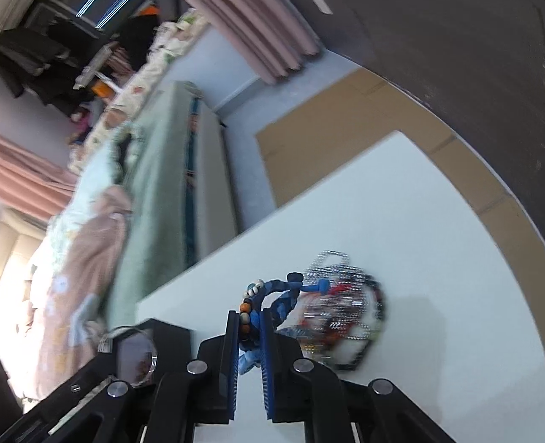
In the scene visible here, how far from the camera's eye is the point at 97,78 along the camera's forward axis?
1328 millimetres

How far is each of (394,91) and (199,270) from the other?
1031 millimetres

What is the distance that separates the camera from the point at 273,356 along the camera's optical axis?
0.270ft

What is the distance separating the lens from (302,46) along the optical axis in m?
1.299

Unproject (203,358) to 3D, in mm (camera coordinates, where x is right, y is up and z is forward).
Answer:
(-25, -51, 85)

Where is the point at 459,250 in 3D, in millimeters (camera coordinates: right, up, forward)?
(138, -17, 152)

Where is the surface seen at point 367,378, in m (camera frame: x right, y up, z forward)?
(0.071, -0.108, 0.150)

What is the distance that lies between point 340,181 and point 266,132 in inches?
43.40

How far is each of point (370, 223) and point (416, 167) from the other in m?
0.069

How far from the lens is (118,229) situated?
0.551 meters

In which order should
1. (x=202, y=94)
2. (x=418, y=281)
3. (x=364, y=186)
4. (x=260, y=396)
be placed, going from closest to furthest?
(x=418, y=281), (x=260, y=396), (x=364, y=186), (x=202, y=94)

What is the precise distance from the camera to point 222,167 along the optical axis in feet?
3.604

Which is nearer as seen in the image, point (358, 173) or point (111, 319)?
point (358, 173)

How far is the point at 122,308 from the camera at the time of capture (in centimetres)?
40.4

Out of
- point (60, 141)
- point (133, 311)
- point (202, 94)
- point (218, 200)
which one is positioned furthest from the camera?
point (60, 141)

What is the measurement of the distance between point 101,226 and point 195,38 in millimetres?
1298

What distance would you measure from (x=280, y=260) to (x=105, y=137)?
1.840m

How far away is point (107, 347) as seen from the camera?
251 mm

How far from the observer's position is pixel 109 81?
1325mm

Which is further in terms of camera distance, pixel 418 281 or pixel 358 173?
pixel 358 173

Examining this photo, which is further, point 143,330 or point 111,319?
point 111,319

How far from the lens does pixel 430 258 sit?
0.541 feet

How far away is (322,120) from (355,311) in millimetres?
1030
